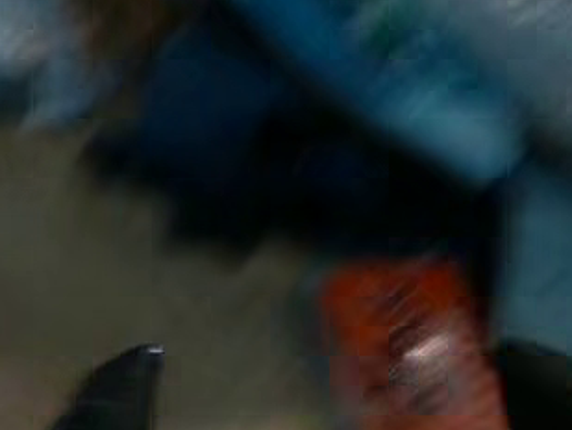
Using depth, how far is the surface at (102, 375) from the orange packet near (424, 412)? Approx. 12.7cm
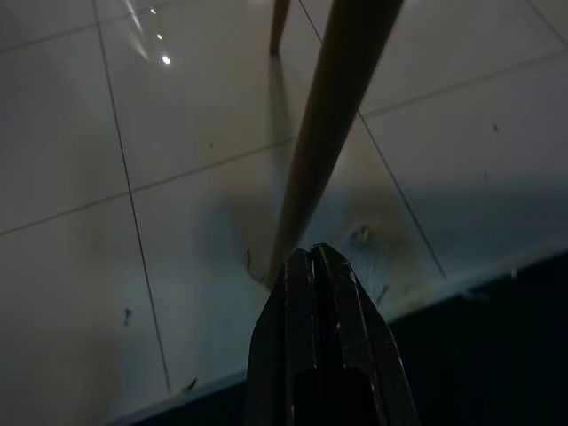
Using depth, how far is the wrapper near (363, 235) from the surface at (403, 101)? Approx. 38.0cm
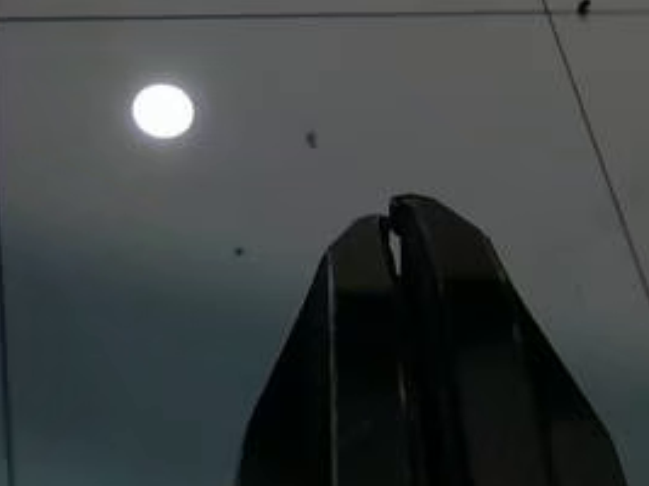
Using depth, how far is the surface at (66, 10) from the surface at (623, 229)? Approx. 60.2cm
